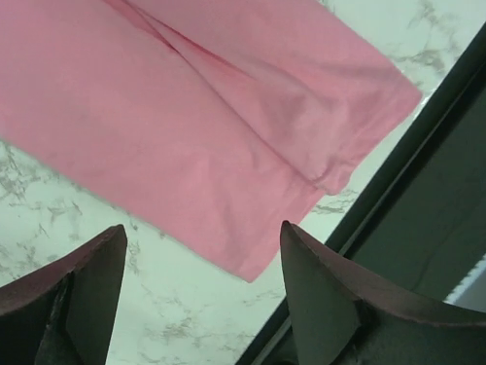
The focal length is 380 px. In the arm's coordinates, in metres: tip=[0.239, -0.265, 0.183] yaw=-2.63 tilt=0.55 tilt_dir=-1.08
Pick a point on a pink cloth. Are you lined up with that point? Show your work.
Pink cloth: pixel (191, 90)
Going straight down, the gripper lands at: (199, 137)
Offset right in the picture ≈ -0.006 m
Offset up in the picture ≈ 0.039 m
Picture right, in the arm's axes = (cos(yaw), sin(yaw)) = (cos(-2.63), sin(-2.63)) = (-0.872, -0.490)
Picture up, in the arm's axes = (-sin(yaw), cos(yaw)) = (0.490, -0.872)
Move = offset right × picture right + offset up × picture up = -0.006 × (-0.872, -0.490) + 0.039 × (0.490, -0.872) = (0.024, -0.031) m
New position = tip + move = (0.239, -0.265) + (0.024, -0.031) = (0.263, -0.296) m
Length of the move = √(0.024² + (-0.031)²) = 0.039 m
Lined up (within 0.02 m)? 0.039 ≥ 0.02, so no
